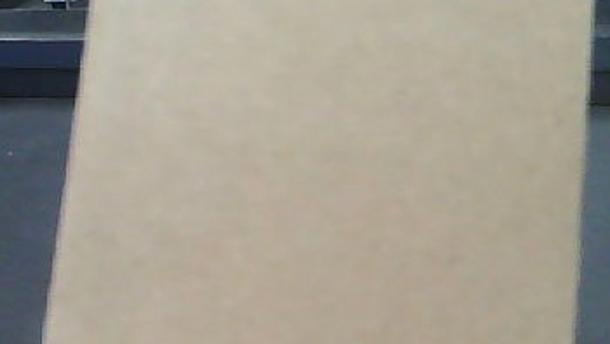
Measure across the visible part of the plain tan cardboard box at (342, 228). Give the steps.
True span ~ 5.1 cm
Edge pixels: (61, 213), (579, 242)
Apparent span = sqrt((579 - 61)**2 + (242 - 213)**2) = 519 px
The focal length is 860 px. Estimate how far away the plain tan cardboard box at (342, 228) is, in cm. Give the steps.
Distance from the camera = focal length * true span / apparent span = 860 * 5.1 / 519 = 8.5 cm
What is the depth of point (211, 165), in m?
0.085
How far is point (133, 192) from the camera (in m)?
0.085
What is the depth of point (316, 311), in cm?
8.3
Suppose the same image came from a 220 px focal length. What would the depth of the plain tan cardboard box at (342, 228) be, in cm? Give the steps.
Distance from the camera = focal length * true span / apparent span = 220 * 5.1 / 519 = 2.2 cm
